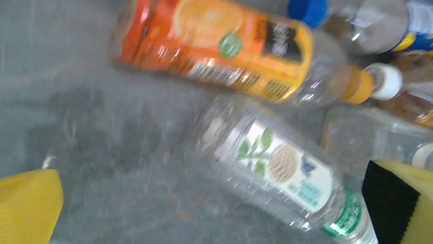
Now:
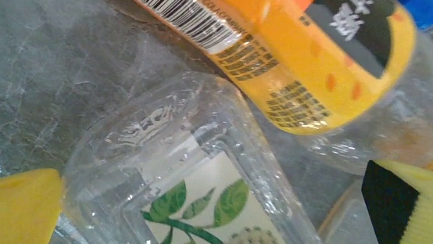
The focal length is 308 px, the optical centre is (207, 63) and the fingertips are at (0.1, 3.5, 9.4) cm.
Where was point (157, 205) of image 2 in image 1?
[239, 153]
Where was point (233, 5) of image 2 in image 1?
[232, 63]
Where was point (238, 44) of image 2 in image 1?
[240, 76]
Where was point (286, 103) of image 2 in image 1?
[271, 90]
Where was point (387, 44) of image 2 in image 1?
[300, 47]
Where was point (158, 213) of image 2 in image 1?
[240, 156]
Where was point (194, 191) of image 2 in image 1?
[250, 141]
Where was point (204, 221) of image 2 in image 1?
[259, 150]
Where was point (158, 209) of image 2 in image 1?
[240, 154]
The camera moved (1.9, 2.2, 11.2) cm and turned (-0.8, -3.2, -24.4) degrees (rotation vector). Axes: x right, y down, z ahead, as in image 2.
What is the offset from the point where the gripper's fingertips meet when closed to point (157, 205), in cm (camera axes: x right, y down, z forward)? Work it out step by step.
Same point in image 1: (239, 153)
Lens distortion: small
With the camera's turn undone = (239, 153) rotated by (0.8, 3.2, 24.4) degrees = (217, 158)
Disparity in x = 217 - 157 = 60 px
Pixels from centre = 217 - 207 = 10 px
Depth = (focal length · move right - pixels from centre · move ahead) / disparity = (308 · 1.9 - 10 · 11.2) / 60 = (585.2 - 112) / 60 = 473.2 / 60 = 7.9 cm
Right of the camera = (x - centre x) · depth / focal length = (157 - 207) · 7.9 / 308 = -1.3 cm
Down from the camera = (y - centre y) · depth / focal length = (205 - 63) · 7.9 / 308 = 3.6 cm
From the fingertips = (right, down, depth) - fingertips = (-1.3, 3.6, 7.9) - (0.1, 3.5, 9.4) = (-1.4, 0.1, -1.5) cm
Between the fingers? yes
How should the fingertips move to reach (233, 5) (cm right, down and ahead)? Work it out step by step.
Same point in image 1: (232, 63)
Lens distortion: small
With the camera's turn undone = (232, 63) rotated by (0.8, 3.2, 24.4) degrees = (248, 73)
Disparity in y = 73 - 5 = 68 px
Pixels from centre = 73 - 63 = 10 px
Depth = (focal length · move down - pixels from centre · move ahead) / disparity = (308 · 2.2 - 10 · 11.2) / 68 = (677.6 - 112) / 68 = 565.6 / 68 = 8.3 cm
Right of the camera = (x - centre x) · depth / focal length = (233 - 207) · 8.3 / 308 = 0.7 cm
Down from the camera = (y - centre y) · depth / focal length = (5 - 63) · 8.3 / 308 = -1.6 cm
From the fingertips = (right, down, depth) - fingertips = (0.7, -1.6, 8.3) - (0.1, 3.5, 9.4) = (0.6, -5.1, -1.1) cm
Between the fingers? no
